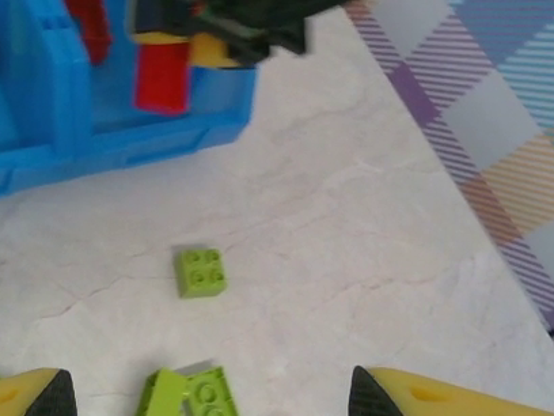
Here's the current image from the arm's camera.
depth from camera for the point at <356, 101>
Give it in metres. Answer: It's 0.610 m away.
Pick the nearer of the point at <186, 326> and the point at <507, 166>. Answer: The point at <186, 326>, I think.
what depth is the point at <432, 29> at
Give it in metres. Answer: 0.684 m, roughly.
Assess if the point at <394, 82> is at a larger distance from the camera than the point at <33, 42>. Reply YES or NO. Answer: YES
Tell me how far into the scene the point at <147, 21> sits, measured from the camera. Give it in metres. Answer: Depth: 0.309 m.
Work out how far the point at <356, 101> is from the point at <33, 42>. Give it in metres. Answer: Around 0.378 m, point to point.
